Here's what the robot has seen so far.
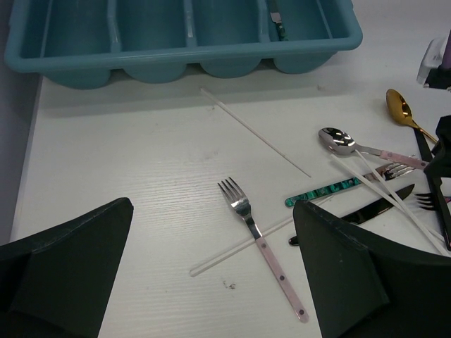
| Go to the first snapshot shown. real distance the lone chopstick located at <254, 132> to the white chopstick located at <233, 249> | 185 millimetres |
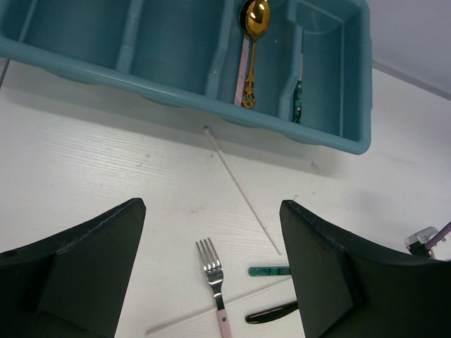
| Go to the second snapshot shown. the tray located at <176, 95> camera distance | 329 millimetres |
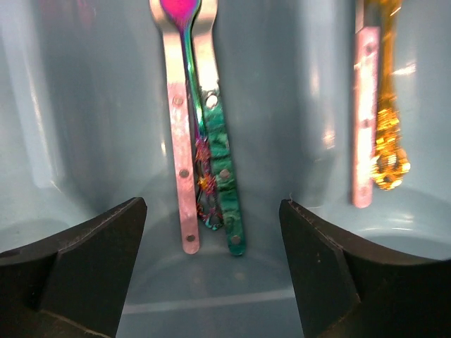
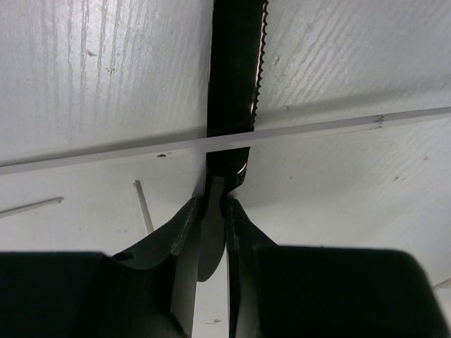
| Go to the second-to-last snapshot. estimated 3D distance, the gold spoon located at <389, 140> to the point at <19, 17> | 239 millimetres |
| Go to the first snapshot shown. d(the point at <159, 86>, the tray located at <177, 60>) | 96 millimetres |
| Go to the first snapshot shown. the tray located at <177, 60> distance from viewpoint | 387 millimetres |
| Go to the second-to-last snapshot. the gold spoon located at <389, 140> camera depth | 176 millimetres |
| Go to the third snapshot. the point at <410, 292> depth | 51 millimetres |
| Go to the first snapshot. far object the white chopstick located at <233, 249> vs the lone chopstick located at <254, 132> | the lone chopstick |
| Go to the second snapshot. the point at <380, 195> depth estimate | 538 millimetres |
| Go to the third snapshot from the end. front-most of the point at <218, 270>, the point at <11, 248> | the point at <11, 248> |
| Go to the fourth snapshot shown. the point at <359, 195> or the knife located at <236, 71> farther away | the point at <359, 195> |
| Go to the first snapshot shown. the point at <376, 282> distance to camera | 71 millimetres |
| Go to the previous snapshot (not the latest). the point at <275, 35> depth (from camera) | 161 millimetres |
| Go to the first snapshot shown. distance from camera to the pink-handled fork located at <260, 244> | 373 millimetres |
